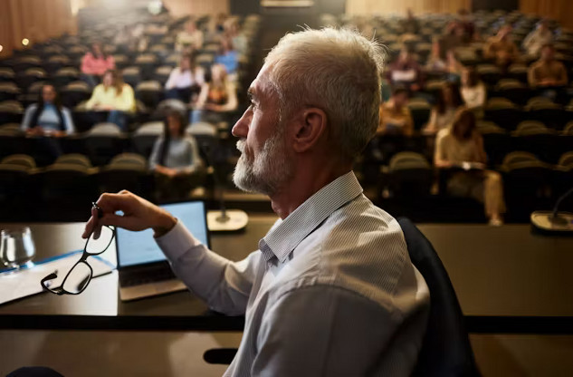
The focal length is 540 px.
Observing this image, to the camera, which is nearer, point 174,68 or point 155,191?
point 155,191

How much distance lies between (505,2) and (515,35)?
13.7 ft

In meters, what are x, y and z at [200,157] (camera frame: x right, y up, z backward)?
(-0.74, 0.27, -4.65)

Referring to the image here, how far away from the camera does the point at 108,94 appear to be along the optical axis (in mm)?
6699

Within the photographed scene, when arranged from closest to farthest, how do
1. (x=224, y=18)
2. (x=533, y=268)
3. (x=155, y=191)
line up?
(x=533, y=268) → (x=155, y=191) → (x=224, y=18)

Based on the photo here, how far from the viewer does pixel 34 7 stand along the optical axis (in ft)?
24.6

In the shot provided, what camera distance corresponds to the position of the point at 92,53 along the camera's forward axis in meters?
9.01

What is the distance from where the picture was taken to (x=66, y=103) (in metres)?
6.72

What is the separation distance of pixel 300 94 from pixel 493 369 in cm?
146

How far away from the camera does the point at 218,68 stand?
691cm

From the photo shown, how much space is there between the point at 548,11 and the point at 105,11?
12.0 m

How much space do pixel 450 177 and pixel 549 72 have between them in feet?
15.1

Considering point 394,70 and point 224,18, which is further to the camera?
point 224,18

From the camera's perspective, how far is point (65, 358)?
6.93ft

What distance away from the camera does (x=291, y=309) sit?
0.85 metres

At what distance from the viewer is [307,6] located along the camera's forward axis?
1406 centimetres

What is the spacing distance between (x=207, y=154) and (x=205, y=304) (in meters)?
0.72

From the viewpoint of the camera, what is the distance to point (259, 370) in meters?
0.88

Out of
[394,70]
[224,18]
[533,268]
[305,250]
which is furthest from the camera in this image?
[224,18]

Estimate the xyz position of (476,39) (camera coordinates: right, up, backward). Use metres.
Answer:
(4.04, 3.17, -11.55)

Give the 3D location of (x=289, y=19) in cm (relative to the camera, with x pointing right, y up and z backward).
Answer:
(7, 442, -1423)

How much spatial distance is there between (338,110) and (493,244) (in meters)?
1.05

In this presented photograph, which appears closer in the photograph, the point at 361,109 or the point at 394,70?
the point at 361,109
